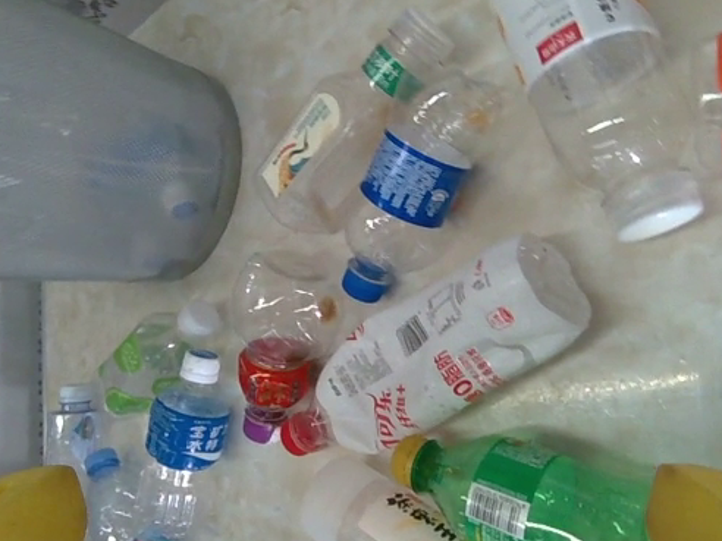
**Question:** Of the green bottle located at [559, 518] and the blue-labelled bottle located at [188, 430], is the green bottle located at [559, 518] the one that isn't nearer the camera?
**Answer:** no

**Question:** Always grabbing the rightmost remaining item in view, which of the green bottle located at [559, 518] or the blue-labelled bottle located at [188, 430] gets picked second?
**Answer:** the blue-labelled bottle

**Question:** Would shifting the blue-labelled bottle located at [188, 430] a little to the right in the picture bring it closer to the green bottle located at [559, 518] there?
**Answer:** yes

